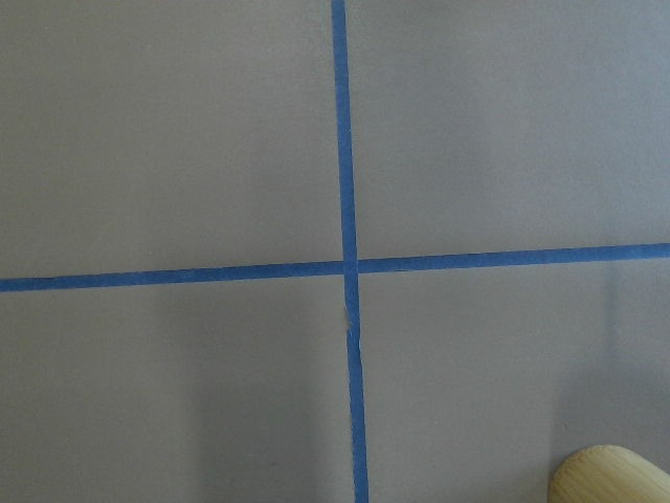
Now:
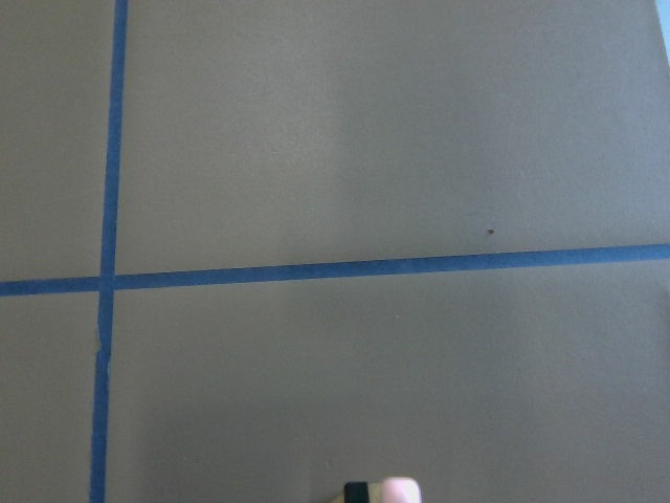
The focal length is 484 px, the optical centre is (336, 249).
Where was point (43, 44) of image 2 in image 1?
[261, 25]
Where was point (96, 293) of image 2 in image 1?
[342, 276]
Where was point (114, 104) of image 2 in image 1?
[341, 89]
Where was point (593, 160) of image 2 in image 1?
out of view
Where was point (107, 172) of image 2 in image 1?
[340, 159]
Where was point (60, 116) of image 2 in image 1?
[288, 103]
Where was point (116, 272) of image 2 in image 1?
[359, 258]
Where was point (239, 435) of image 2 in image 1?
[483, 403]
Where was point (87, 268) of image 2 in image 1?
[330, 254]
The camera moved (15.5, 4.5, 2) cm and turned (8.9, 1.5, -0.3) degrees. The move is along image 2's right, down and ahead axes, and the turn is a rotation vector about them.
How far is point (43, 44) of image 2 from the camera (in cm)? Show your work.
In image 1: (261, 25)
Lens distortion: small
With the camera's turn undone = (261, 25) rotated by (-8.9, -1.5, 0.3) degrees = (253, 110)
Parallax in x = 253 - 43 = 210 px
Pixels from centre = 253 - 336 = -83 px
Depth = (focal length * move right - pixels from centre * move ahead) / parallax = (484 * 15.5 - (-83) * 2) / 210 = (7502 - (-166)) / 210 = 7668 / 210 = 36.5 cm
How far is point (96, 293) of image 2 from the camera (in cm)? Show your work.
In image 1: (342, 276)
Lens distortion: small
With the camera's turn undone = (342, 276) rotated by (-8.9, -1.5, 0.3) degrees = (329, 353)
Parallax in x = 329 - 96 = 233 px
Pixels from centre = 329 - 336 = -7 px
Depth = (focal length * move right - pixels from centre * move ahead) / parallax = (484 * 15.5 - (-7) * 2) / 233 = (7502 - (-14)) / 233 = 7516 / 233 = 32.3 cm
